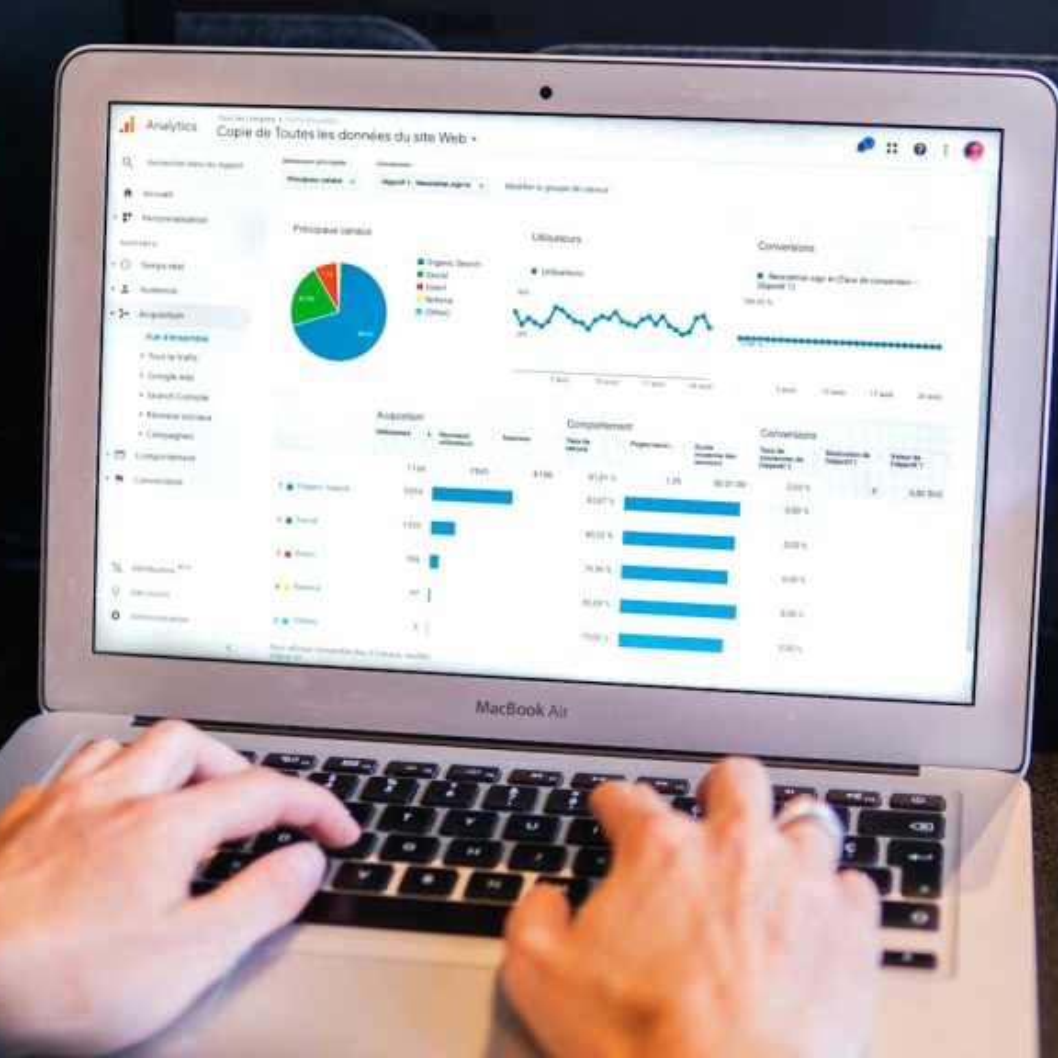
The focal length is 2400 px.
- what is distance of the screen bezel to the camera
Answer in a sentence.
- From the lens, the screen bezel is about 782 mm away.
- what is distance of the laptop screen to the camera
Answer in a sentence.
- From where the picture was taken, the laptop screen is about 777 mm away.
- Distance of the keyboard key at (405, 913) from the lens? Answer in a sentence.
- In camera coordinates, the keyboard key at (405, 913) has a depth of 707 mm.
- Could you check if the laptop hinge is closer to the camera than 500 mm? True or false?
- False
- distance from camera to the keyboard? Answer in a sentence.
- The keyboard has a depth from the camera of 730 mm.
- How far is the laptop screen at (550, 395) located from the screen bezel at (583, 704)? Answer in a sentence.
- In the real scene, the laptop screen at (550, 395) and the screen bezel at (583, 704) are separated by 101 mm, point to point.
